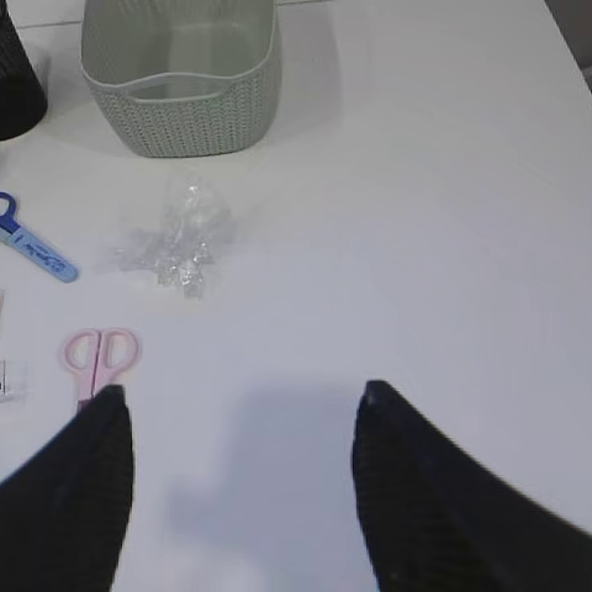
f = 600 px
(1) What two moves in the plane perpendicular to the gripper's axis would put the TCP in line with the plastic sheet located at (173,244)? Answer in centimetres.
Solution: 4.7 to the left, then 10.5 down
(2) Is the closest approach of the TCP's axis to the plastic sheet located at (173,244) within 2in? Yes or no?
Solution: no
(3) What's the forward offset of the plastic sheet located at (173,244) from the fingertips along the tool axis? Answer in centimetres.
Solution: 34.8
